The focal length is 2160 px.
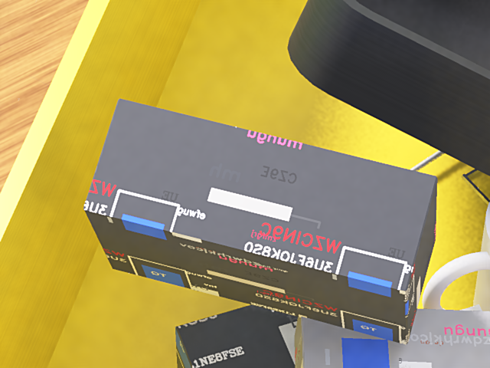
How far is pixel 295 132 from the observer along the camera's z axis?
134.8 centimetres

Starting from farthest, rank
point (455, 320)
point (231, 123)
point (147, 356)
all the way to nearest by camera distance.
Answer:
point (231, 123), point (147, 356), point (455, 320)

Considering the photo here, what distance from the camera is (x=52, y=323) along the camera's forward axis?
123.2cm

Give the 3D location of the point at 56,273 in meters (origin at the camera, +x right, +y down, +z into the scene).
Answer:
(-0.106, 0.050, 1.215)

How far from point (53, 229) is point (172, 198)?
0.449 ft

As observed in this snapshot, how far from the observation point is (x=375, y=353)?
3.746 ft

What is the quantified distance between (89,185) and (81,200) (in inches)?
0.51

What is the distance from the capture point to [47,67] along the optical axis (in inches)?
54.52

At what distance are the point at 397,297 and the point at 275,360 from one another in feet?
0.446

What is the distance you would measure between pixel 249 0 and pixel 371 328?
0.348 metres

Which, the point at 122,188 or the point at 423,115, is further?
the point at 423,115

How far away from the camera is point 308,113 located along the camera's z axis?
4.453 feet

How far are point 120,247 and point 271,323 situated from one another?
11.5 centimetres

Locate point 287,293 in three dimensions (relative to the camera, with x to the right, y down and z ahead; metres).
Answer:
(0.022, 0.056, 1.114)

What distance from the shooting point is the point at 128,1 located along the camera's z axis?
1.232 m

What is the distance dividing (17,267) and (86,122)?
0.356 ft

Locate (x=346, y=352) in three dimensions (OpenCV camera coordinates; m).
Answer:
(0.054, 0.089, 1.141)

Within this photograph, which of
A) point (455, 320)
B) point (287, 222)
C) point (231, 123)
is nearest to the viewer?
point (287, 222)

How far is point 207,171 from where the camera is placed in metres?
1.073

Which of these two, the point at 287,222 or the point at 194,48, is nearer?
the point at 287,222

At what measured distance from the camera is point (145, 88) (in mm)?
1320

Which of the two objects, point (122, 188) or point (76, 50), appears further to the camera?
point (76, 50)

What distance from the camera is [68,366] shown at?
124.4 centimetres
